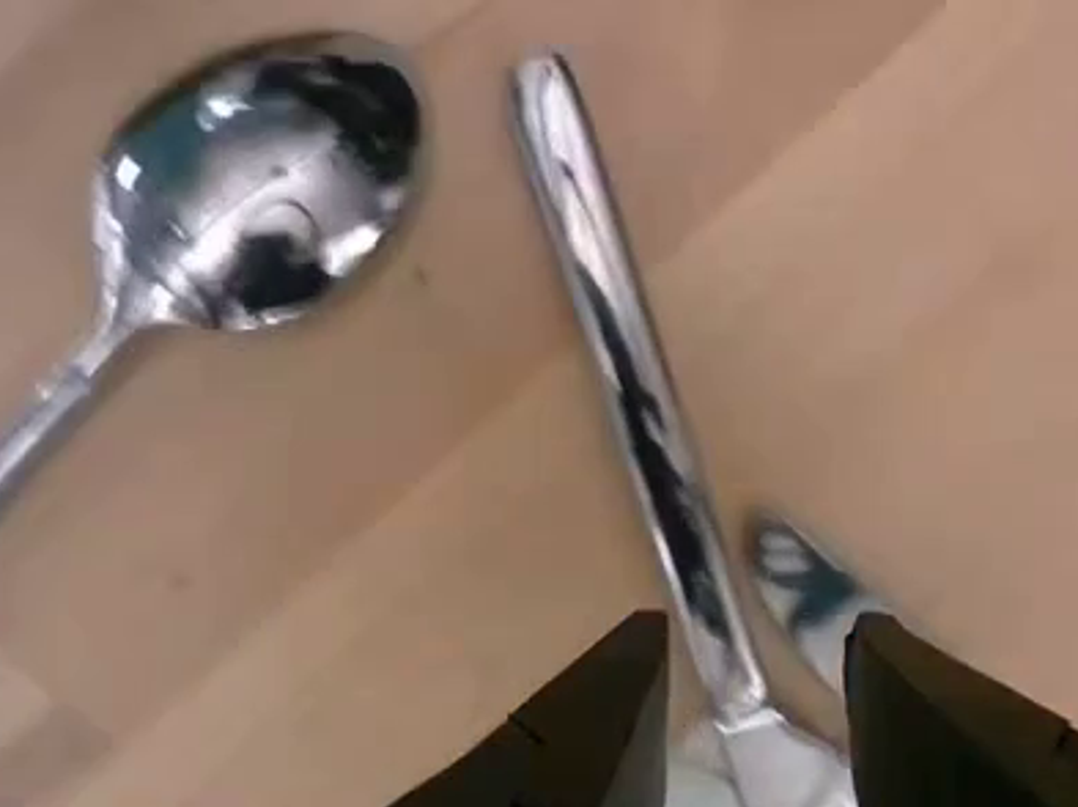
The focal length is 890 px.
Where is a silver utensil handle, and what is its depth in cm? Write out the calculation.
Pixel: (558, 138)
Endpoints: (531, 62), (743, 718)
Size in pixels = √((743 - 531)² + (718 - 62)²) = 689 px
Actual size ≈ 11.2 cm
Distance from the camera = focal length × actual size / size in pixels = 890 × 11.2 / 689 = 14.5 cm
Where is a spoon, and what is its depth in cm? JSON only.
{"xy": [259, 168], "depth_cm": 13.2}
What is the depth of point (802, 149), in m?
0.146
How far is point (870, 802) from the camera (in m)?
0.090
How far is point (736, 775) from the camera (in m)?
0.153
